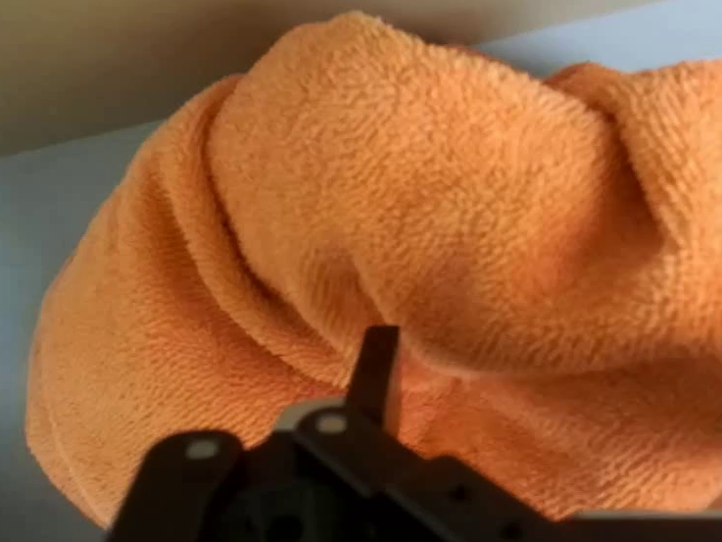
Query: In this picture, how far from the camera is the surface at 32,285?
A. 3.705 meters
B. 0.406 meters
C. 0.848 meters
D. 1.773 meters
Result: B
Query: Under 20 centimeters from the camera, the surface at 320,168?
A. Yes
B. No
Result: A
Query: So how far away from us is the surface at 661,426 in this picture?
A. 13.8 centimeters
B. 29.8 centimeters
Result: A
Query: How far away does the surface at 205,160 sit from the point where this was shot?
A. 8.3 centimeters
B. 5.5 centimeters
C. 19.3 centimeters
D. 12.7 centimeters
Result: C
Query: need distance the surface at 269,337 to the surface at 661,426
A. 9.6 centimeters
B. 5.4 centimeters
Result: A
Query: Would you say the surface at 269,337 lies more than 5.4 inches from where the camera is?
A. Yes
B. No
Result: A
